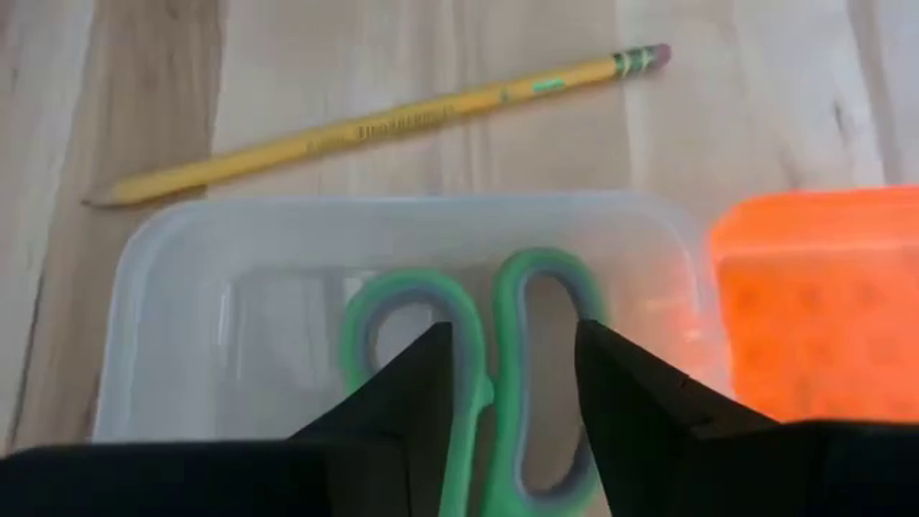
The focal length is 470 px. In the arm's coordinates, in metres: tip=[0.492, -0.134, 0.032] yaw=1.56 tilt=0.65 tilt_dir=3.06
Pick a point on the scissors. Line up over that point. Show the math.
Scissors: at (481, 365)
Where the gripper would land: (504, 345)
Offset right in the picture ≈ -0.006 m
Offset up in the picture ≈ -0.006 m
Picture right, in the arm's axes = (cos(yaw), sin(yaw)) = (cos(1.56), sin(1.56)) = (0.011, 1.000)
Picture up, in the arm's axes = (-sin(yaw), cos(yaw)) = (-1.000, 0.011)
Move = offset right × picture right + offset up × picture up = -0.006 × (0.011, 1.000) + (-0.006) × (-1.000, 0.011) = (0.006, -0.006) m
Target = tip + move = (0.492, -0.134) + (0.006, -0.006) = (0.498, -0.140) m
Distance to move = √(0.006² + (-0.006)²) = 0.008 m
Lined up before the move (within 0.02 m)? 0.008 < 0.02, so yes
